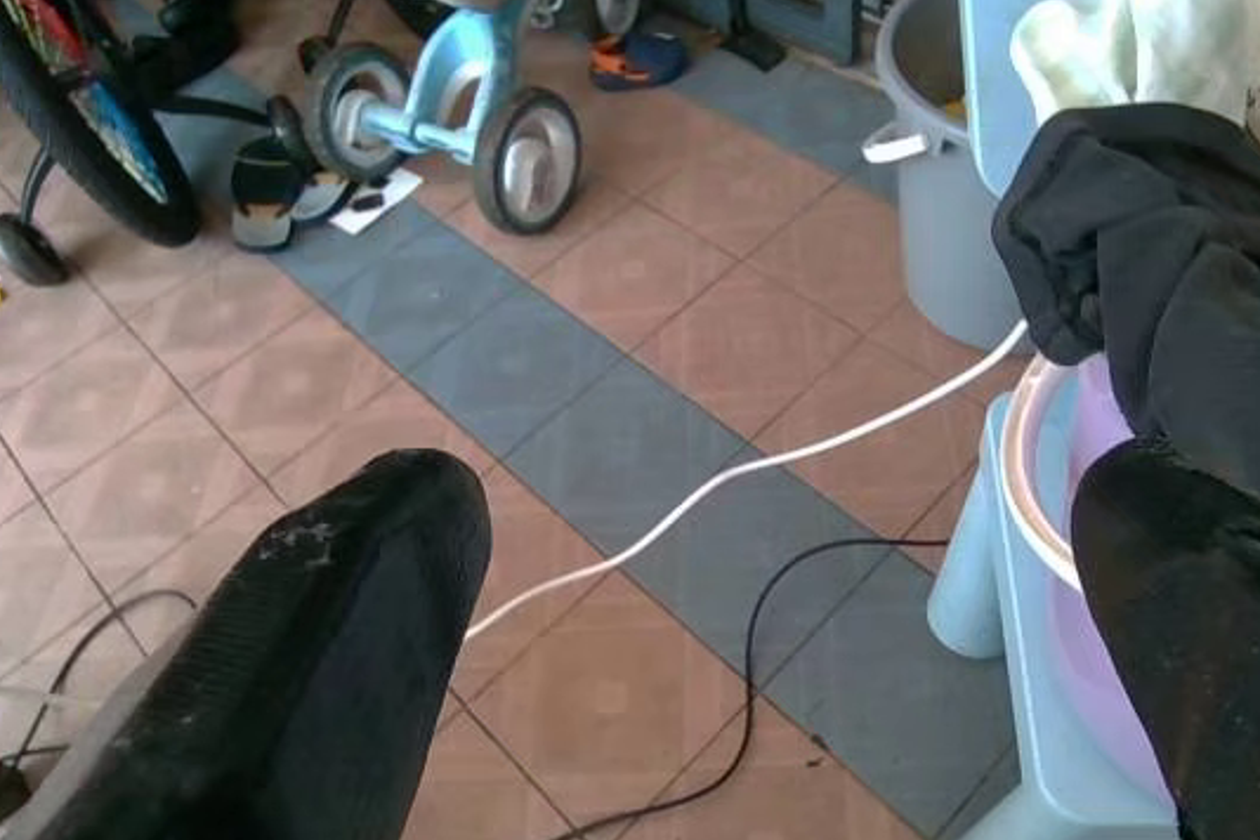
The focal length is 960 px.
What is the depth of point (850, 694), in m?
0.861
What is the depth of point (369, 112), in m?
1.215
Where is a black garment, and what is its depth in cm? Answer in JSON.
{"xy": [1162, 246], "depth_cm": 26.1}
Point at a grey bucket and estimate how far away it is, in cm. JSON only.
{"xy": [952, 270], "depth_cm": 96.8}
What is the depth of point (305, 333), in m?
1.143
